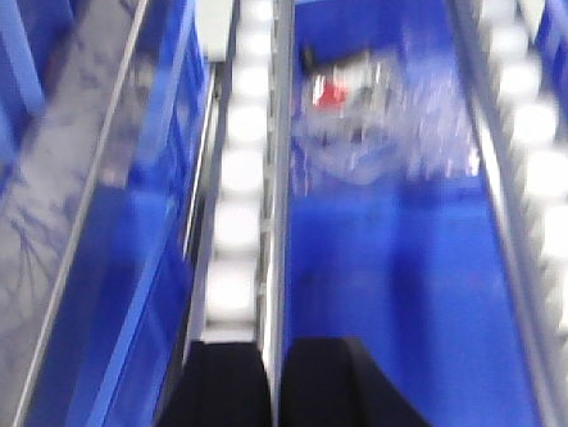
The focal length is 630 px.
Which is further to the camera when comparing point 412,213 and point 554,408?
point 412,213

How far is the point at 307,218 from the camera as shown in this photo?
0.852m

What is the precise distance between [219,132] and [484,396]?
1.967 ft

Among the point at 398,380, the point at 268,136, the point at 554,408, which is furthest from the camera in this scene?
the point at 398,380

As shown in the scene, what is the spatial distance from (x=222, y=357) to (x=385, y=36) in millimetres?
958

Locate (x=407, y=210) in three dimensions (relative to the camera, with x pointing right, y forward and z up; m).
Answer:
(0.161, 0.840, 0.003)

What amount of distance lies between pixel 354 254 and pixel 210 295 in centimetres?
60.9

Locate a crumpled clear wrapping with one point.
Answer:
(372, 118)

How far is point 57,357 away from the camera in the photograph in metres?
0.237

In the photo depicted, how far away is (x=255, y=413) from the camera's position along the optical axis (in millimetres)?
94

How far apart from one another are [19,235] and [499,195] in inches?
8.62

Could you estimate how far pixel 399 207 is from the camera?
0.839 meters

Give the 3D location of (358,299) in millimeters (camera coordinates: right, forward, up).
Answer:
(102, 877, -118)

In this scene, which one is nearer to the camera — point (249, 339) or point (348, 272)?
point (249, 339)

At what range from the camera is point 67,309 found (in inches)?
9.90

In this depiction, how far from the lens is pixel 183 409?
3.70 inches

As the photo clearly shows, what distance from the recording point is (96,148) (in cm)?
31.8

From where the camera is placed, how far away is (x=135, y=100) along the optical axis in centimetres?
33.1
